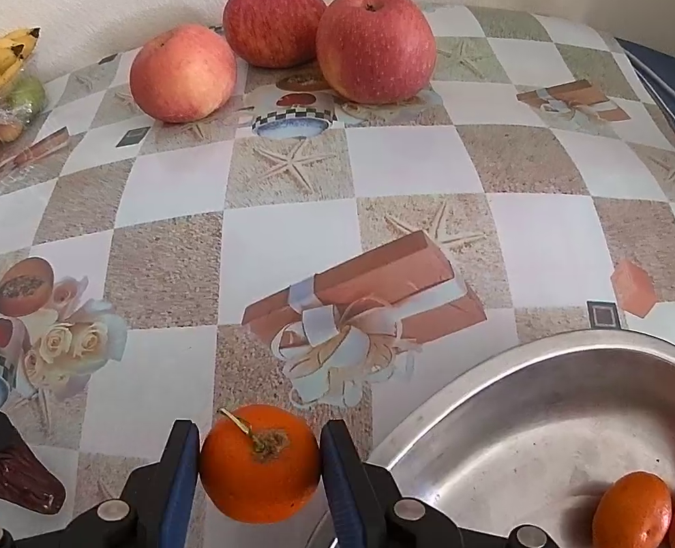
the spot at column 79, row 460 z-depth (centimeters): 14.4
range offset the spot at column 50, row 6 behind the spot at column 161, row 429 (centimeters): 12.0
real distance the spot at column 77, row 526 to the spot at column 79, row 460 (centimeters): 11.4
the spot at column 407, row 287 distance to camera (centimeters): 17.4
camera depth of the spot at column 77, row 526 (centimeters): 5.6
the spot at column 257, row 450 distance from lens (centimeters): 10.0
